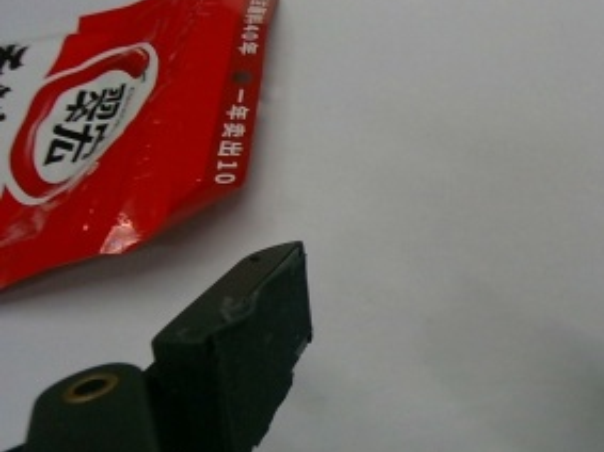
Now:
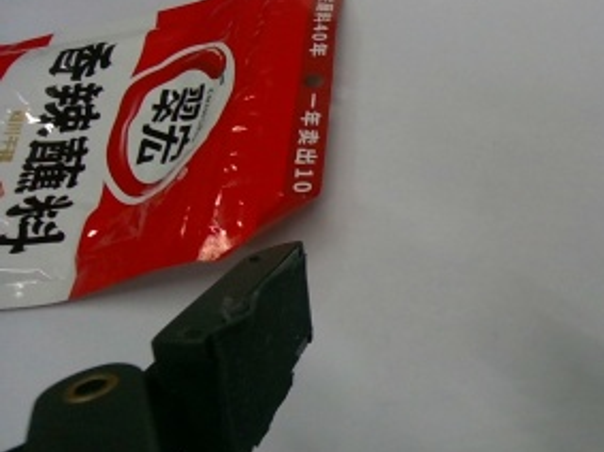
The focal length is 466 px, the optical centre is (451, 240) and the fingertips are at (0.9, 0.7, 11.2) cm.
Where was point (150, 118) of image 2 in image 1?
[63, 118]
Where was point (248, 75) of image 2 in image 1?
[172, 73]
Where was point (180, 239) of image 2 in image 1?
[82, 235]
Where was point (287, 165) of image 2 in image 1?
[208, 157]
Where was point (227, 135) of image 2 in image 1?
[144, 130]
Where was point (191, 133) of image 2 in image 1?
[106, 131]
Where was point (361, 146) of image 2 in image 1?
[292, 142]
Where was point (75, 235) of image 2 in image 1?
out of view
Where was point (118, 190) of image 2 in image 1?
[19, 191]
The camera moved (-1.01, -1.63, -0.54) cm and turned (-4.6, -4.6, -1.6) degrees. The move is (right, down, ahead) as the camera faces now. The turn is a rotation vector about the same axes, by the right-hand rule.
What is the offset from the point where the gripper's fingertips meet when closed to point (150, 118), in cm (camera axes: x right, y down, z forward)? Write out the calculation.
Match in image 1: (63, 118)
Lens distortion: small
Without the rotation = (63, 118) rotated by (4.6, 4.6, 1.6) degrees = (118, 76)
Shift in y = 76 - 118 = -42 px
Pixels from centre = 76 - 240 = -164 px
Depth = (focal length × move down - pixels from centre × move ahead) / shift = (466 × (-1.63) - (-164) × (-0.54)) / (-42) = (-759.58 - 88.56) / (-42) = -848.14 / (-42) = 20.2 cm
Right of the camera ≈ -13.2 cm
Down from the camera ≈ -5.3 cm
From the fingertips = (right, down, depth) - fingertips = (-13.2, -5.3, 20.2) - (0.9, 0.7, 11.2) = (-14.1, -6.0, 9.0) cm
Between the fingers? no
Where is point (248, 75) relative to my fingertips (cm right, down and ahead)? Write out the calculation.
Match in image 1: (172, 73)
Lens distortion: small
Without the rotation = (172, 73) rotated by (4.6, 4.6, 1.6) degrees = (218, 31)
Shift in y = 31 - 75 = -44 px
Pixels from centre = 31 - 240 = -209 px
Depth = (focal length × move down - pixels from centre × move ahead) / shift = (466 × (-1.63) - (-209) × (-0.54)) / (-44) = (-759.58 - 112.86) / (-44) = -872.44 / (-44) = 19.8 cm
Right of the camera = (x - centre x) × depth / focal length = (248 - 451) × 19.8 / 466 = -8.6 cm
Down from the camera = (y - centre y) × depth / focal length = (75 - 240) × 19.8 / 466 = -7.0 cm
From the fingertips = (right, down, depth) - fingertips = (-8.6, -7.0, 19.8) - (0.9, 0.7, 11.2) = (-9.5, -7.7, 8.6) cm
Between the fingers? no
